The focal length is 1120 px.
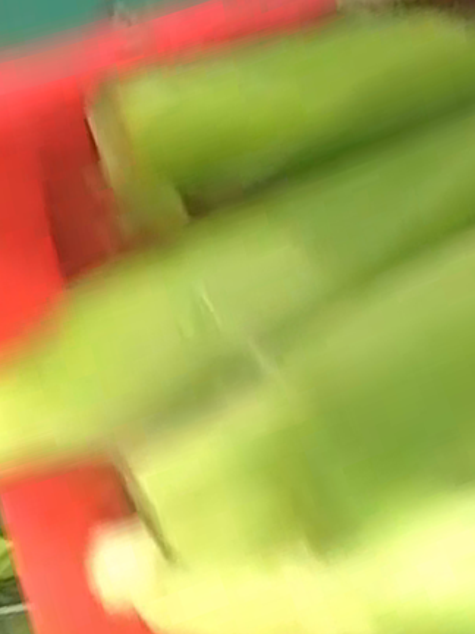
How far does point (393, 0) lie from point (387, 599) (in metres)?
0.220

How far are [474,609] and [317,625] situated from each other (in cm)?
4.6

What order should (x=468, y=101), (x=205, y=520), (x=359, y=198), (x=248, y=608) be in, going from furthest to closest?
(x=468, y=101)
(x=359, y=198)
(x=248, y=608)
(x=205, y=520)

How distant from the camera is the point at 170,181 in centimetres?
34.7

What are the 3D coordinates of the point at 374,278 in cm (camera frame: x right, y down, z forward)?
(4.2, -1.2, 34.4)

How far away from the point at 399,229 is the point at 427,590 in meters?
0.110

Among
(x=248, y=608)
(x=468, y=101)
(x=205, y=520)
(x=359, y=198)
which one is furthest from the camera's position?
(x=468, y=101)

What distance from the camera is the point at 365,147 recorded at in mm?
376

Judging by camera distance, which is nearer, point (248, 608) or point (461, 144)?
point (248, 608)

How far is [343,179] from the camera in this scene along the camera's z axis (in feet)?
1.188

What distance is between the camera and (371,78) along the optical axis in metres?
0.394

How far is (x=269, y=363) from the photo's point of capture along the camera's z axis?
0.322 meters

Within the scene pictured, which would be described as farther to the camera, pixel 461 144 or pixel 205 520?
pixel 461 144

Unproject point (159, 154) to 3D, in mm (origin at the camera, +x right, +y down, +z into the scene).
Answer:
(-24, -50, 345)

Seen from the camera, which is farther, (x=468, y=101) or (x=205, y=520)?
(x=468, y=101)

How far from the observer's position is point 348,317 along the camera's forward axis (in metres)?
0.335

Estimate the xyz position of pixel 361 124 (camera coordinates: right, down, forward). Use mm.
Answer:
(42, -65, 381)

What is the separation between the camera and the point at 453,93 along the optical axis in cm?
40.0

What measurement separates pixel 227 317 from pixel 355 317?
0.127ft

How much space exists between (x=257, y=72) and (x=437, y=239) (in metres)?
0.081

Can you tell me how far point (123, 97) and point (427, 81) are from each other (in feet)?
0.388

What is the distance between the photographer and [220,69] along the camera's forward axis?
0.363 meters

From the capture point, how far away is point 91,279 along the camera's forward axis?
34.4 cm
